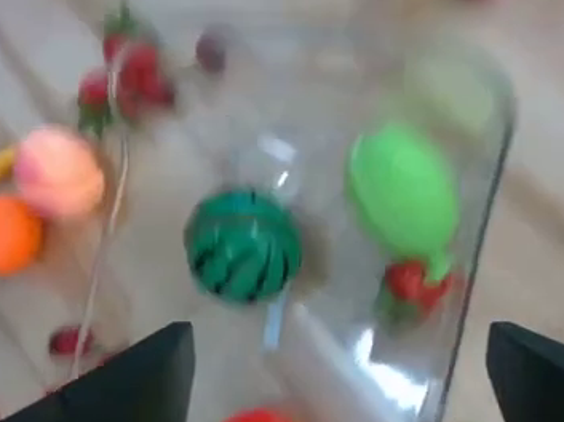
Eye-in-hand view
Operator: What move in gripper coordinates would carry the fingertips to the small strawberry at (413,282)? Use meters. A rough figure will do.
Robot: 0.04 to the right, 0.05 down, 0.13 forward
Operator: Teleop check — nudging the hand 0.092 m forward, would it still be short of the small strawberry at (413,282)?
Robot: Yep
